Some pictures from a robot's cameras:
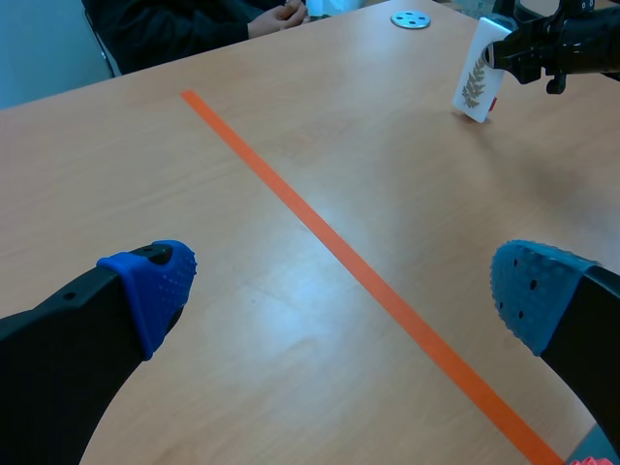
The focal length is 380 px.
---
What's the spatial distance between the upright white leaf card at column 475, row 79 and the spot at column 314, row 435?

roughly 45.8 cm

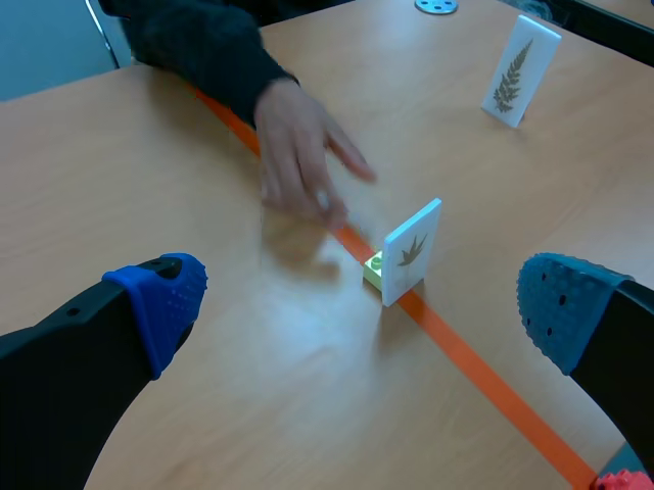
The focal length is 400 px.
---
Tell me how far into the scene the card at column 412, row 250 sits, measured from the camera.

roughly 30.9 cm

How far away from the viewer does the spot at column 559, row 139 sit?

roughly 48.9 cm

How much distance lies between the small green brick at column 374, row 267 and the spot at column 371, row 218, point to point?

roughly 7.3 cm

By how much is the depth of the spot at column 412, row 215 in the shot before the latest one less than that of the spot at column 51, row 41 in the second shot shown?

44.7 cm

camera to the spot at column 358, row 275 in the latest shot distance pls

roughly 36.1 cm

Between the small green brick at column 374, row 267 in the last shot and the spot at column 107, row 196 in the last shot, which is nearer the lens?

the small green brick at column 374, row 267 in the last shot

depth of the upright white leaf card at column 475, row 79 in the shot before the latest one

roughly 48.7 cm

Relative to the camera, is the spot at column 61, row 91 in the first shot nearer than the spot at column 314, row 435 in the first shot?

nope

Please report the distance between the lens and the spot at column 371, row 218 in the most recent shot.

roughly 40.1 cm

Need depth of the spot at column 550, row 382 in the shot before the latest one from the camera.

roughly 30.6 cm

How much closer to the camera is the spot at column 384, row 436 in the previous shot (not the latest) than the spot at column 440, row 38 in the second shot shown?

35.3 cm

